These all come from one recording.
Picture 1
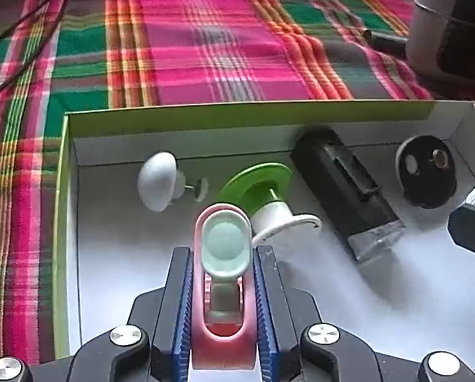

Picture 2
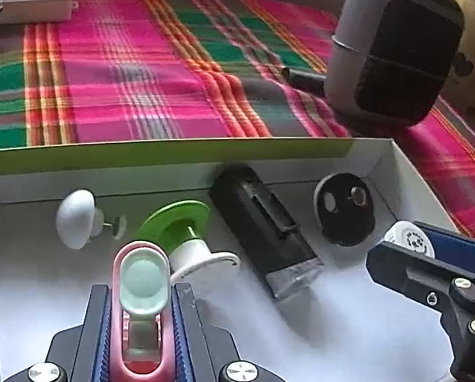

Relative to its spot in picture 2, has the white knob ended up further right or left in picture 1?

Right.

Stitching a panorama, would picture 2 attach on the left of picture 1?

No.

